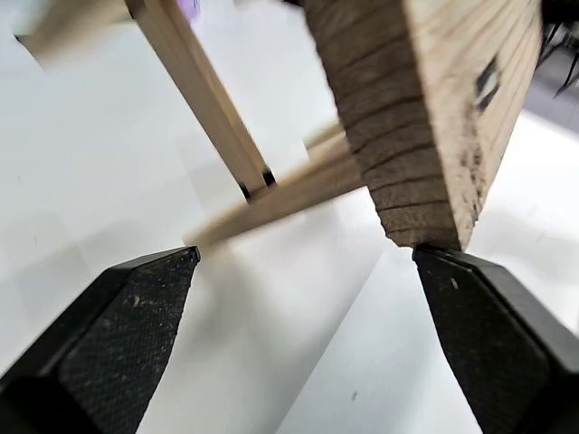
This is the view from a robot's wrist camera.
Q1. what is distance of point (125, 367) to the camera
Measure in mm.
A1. 61 mm.

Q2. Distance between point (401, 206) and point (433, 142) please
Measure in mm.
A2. 24 mm.

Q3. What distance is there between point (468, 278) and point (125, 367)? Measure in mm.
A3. 83 mm.

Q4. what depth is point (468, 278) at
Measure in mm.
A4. 67 mm.

